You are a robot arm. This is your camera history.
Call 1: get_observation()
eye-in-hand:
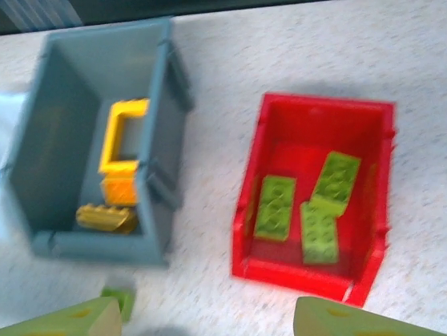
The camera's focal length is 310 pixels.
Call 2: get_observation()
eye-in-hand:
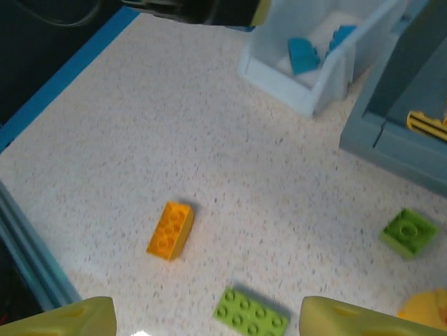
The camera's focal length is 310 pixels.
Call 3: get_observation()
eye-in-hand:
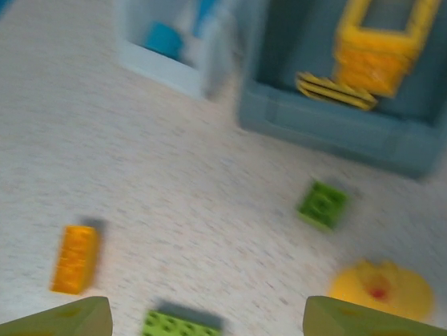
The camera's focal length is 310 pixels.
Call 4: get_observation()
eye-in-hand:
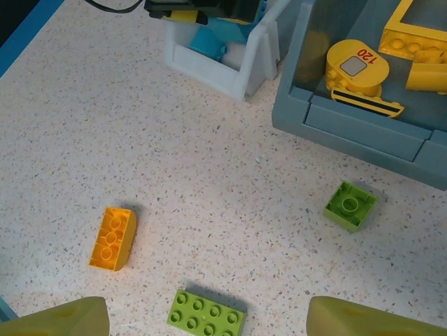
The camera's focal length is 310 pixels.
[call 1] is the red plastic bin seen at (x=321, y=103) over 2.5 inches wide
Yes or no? Yes
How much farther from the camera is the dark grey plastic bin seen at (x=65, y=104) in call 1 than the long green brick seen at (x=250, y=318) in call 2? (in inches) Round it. 4 inches
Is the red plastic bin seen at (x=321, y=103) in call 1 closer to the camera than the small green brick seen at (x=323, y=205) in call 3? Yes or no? No
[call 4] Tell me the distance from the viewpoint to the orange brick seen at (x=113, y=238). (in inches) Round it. 13 inches
